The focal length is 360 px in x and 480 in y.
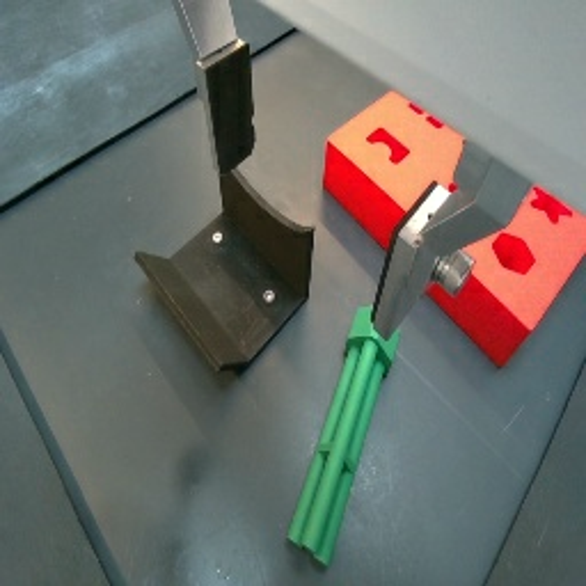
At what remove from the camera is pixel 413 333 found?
1.077 ft

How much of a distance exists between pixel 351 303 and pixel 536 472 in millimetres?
178

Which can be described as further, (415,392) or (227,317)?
(227,317)

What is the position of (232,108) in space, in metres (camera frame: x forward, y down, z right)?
(0.164, -0.064, -0.025)

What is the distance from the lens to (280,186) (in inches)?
16.17

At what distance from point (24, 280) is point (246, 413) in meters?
0.244

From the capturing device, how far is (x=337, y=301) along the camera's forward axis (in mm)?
343

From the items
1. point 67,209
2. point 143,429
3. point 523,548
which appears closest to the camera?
point 523,548

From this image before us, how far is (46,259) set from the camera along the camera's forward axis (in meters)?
0.358

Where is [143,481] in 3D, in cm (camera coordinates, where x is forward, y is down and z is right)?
(26.8, 10.7, -10.8)

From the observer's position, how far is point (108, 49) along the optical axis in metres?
0.430

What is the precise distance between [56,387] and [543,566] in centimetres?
37.2

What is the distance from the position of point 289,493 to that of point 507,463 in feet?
0.564

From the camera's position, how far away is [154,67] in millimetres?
456

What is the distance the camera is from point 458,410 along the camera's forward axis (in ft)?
0.973

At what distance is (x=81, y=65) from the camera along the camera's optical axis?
1.364 feet

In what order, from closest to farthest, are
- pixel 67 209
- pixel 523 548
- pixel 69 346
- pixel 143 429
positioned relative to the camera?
pixel 523 548
pixel 143 429
pixel 69 346
pixel 67 209

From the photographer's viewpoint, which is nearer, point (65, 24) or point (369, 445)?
point (369, 445)

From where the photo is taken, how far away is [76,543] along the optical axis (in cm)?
23.6

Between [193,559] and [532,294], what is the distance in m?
0.302

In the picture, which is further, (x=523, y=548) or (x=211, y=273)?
(x=211, y=273)

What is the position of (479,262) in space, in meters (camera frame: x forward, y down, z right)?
(0.302, -0.020, 0.165)

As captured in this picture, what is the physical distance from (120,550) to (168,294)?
0.145 metres
